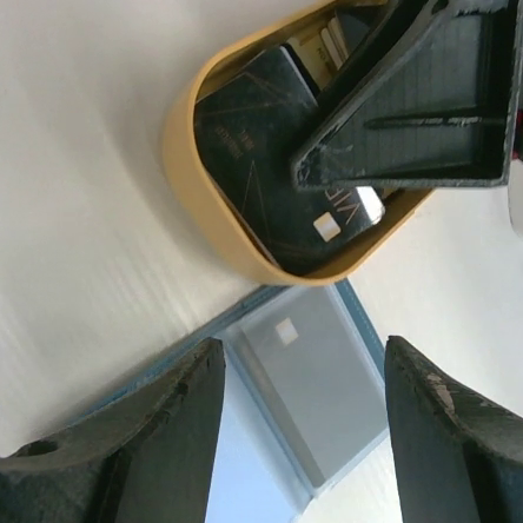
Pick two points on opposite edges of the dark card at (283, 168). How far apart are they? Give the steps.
Real span ≈ 8.5 cm
Edge pixels: (229, 81), (335, 252)
Span in pixels = √((335 − 229)² + (252 − 81)²) = 201 px
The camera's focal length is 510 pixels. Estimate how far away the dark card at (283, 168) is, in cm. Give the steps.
Depth = focal length × real span / span in pixels = 510 × 8.5 / 201 = 21.6 cm
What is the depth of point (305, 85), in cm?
22.0
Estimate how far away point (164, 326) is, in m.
0.216
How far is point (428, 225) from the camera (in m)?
0.305
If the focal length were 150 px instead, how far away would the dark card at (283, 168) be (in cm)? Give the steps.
Depth = focal length × real span / span in pixels = 150 × 8.5 / 201 = 6.3 cm
